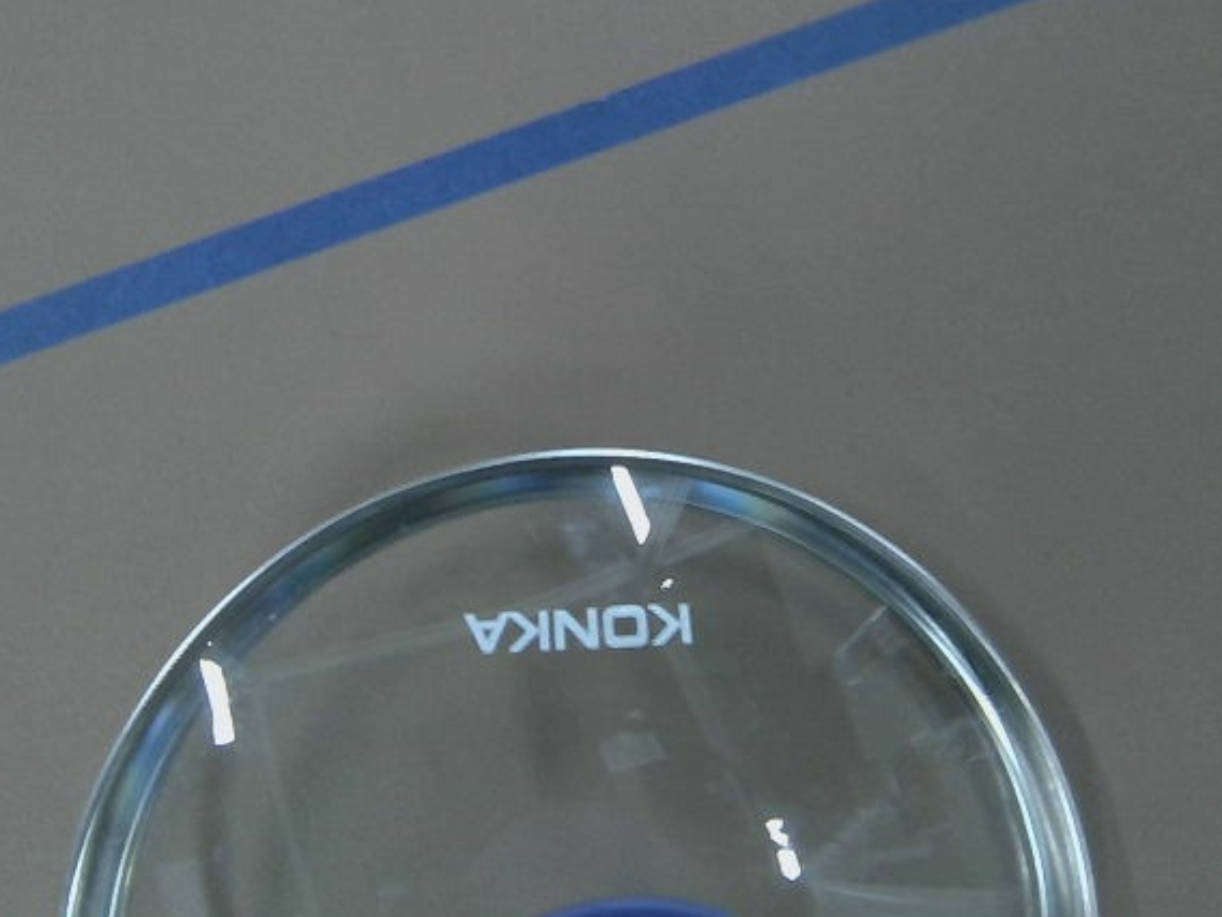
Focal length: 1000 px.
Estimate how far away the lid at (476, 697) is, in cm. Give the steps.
Physical size ≈ 16.1 cm
Opposite edges: (147, 697), (1020, 697)
Apparent size = 1020 - 147 = 873 px
Depth = focal length · physical size / apparent size = 1000 · 16.1 / 873 = 18.4 cm
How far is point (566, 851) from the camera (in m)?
0.186
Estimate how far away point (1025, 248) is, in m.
0.190
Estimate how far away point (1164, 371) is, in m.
0.188
